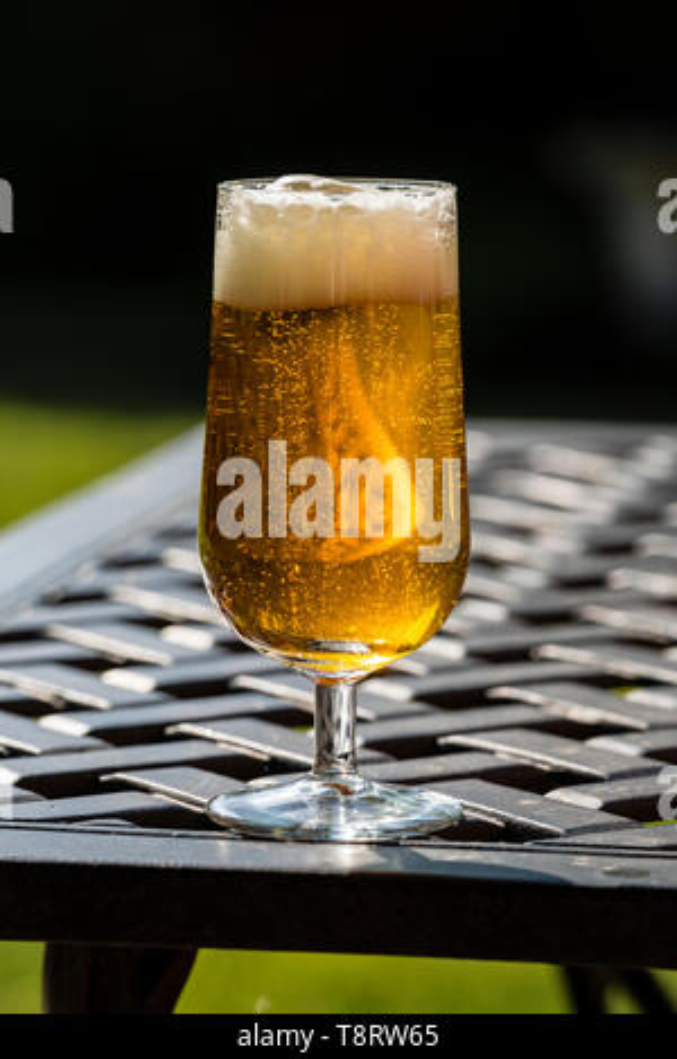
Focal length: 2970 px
<question>Kindly provide the distance between the beer glass at column 335, row 466 and the glass stem at column 335, row 730. Answer in m.</question>
<answer>0.069 metres.</answer>
<question>What is the length of the glass rim at column 346, row 179 at its widest or tallest, whichever is longer (m)?</question>
<answer>0.060 metres.</answer>
<question>Between the beer glass at column 335, row 466 and the glass stem at column 335, row 730, who has larger size in reality?</question>
<answer>The beer glass.</answer>
<question>Do you know how wide the beer glass at column 335, row 466 is (m)?</question>
<answer>0.064 metres.</answer>
<question>I'd like to know the width of the glass stem at column 335, row 730. Answer in m.</question>
<answer>0.009 metres.</answer>
<question>Please tell me the depth of the beer glass at column 335, row 466 as seen from the camera. Answer in m.</question>
<answer>0.736 metres.</answer>
